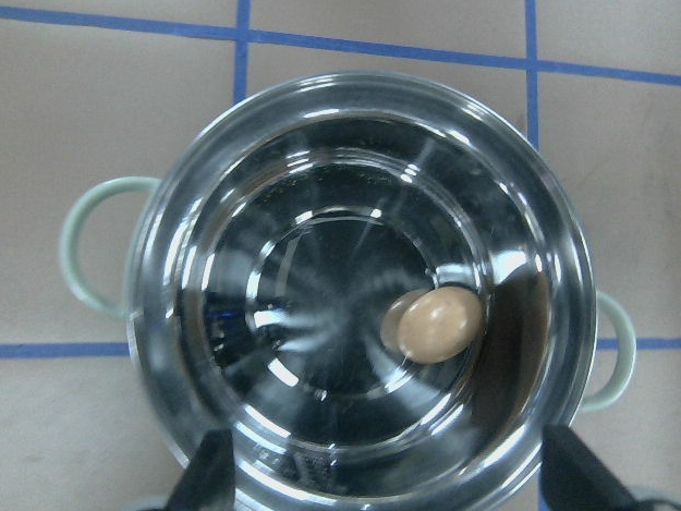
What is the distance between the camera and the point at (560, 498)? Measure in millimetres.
132 millimetres
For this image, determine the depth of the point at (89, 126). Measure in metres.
0.358 metres
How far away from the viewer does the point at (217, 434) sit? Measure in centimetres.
14.2 centimetres
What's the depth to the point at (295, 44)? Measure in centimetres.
39.1 centimetres
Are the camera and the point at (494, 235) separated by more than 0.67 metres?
nope
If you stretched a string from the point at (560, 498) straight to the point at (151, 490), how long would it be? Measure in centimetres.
30.0 centimetres
